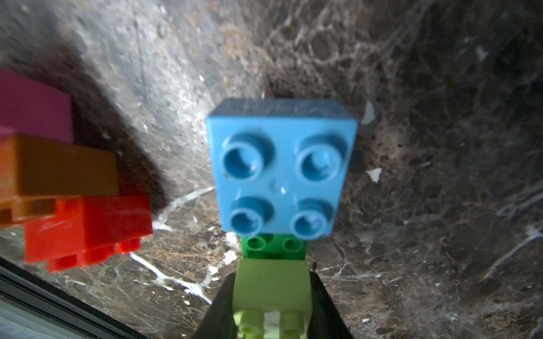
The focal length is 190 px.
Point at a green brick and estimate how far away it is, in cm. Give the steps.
Position in the image: (272, 306)
Opposite edges: (232, 298), (311, 298)
Size in the image = 311 - 232 = 79 px
Actual size ≈ 3.1 cm
Depth = focal length × actual size / size in the image = 190 × 3.1 / 79 = 7.5 cm
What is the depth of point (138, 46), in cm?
6.6
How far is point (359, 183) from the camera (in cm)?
9.3
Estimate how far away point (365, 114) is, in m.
0.075
